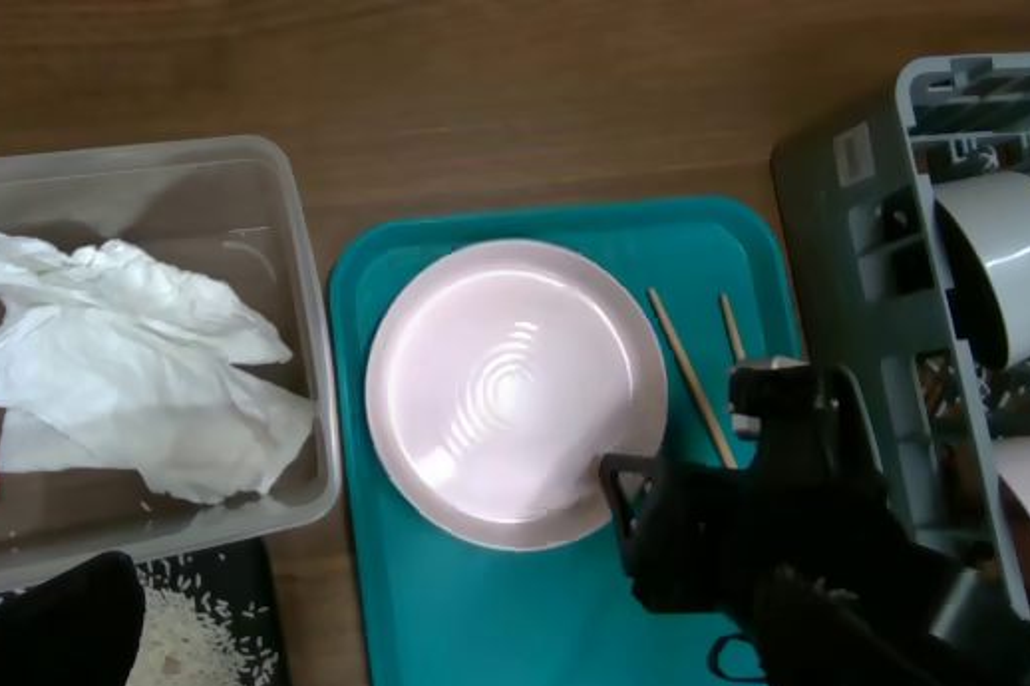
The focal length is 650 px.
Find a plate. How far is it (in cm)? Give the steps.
Position in the image: (515, 364)
Opposite edges: (425, 516), (601, 269)
Apparent size = sqrt((601 - 425)**2 + (516 - 269)**2) = 303 px
True size ~ 18.6 cm
Depth = focal length * true size / apparent size = 650 * 18.6 / 303 = 39.9 cm
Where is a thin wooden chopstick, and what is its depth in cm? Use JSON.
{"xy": [671, 331], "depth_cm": 43.2}
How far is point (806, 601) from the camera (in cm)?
8.4
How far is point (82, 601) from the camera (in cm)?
8.0
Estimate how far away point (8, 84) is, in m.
0.391
